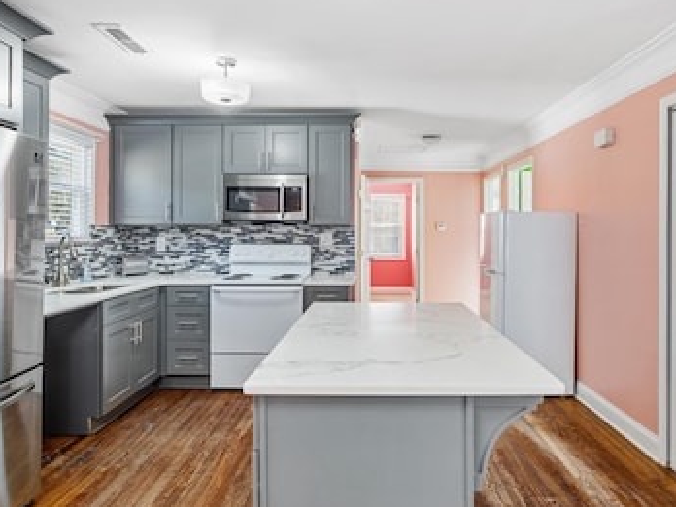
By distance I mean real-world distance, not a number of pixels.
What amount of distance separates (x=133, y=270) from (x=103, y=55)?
7.24ft

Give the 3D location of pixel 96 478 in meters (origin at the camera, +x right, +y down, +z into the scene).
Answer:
(-1.25, 1.17, 3.14)

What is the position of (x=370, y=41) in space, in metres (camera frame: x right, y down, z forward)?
(0.19, -1.20, 3.19)

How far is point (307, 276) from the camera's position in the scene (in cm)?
537

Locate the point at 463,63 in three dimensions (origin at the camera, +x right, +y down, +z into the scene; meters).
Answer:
(0.81, -1.22, 3.56)

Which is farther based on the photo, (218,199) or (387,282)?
(387,282)

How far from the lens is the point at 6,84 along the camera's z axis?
8.79 ft

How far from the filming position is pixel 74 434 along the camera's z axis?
12.5ft

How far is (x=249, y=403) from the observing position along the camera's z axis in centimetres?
435

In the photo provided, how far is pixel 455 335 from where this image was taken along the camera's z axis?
2.32m

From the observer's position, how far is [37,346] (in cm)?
277

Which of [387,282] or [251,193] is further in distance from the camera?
[387,282]

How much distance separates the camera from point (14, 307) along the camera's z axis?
251 centimetres

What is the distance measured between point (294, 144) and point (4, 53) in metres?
2.65

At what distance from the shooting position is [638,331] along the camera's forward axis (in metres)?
3.36

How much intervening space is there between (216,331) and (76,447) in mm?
1405

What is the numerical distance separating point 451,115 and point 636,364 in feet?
9.04

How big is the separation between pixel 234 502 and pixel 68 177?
10.0 feet

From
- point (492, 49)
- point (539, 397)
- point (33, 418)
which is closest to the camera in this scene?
point (539, 397)

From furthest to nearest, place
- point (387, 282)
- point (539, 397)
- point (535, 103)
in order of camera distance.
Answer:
1. point (387, 282)
2. point (535, 103)
3. point (539, 397)

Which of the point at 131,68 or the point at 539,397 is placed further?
the point at 131,68

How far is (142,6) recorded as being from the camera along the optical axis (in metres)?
2.77

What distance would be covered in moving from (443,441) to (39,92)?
119 inches
